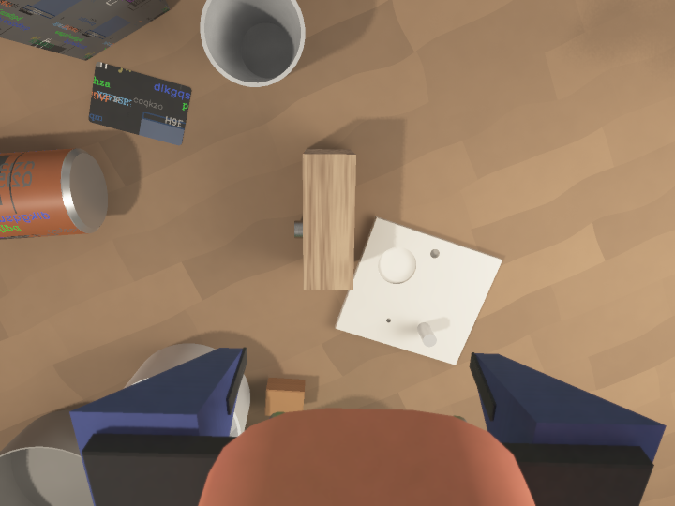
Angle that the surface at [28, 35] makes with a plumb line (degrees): 0
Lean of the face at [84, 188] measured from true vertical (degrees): 0
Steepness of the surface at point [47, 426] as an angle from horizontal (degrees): 88
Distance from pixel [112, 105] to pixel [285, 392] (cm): 32.1
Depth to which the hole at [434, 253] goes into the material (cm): 0.6
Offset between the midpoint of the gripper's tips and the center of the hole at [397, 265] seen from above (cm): 9.3
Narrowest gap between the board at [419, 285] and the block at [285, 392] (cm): 7.0
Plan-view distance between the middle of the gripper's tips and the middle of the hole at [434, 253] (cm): 11.5
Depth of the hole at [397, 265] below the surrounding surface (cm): 0.4
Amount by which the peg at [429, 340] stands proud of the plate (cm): 2.9
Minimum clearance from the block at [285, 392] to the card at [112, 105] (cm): 25.4
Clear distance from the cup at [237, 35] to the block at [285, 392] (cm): 29.5
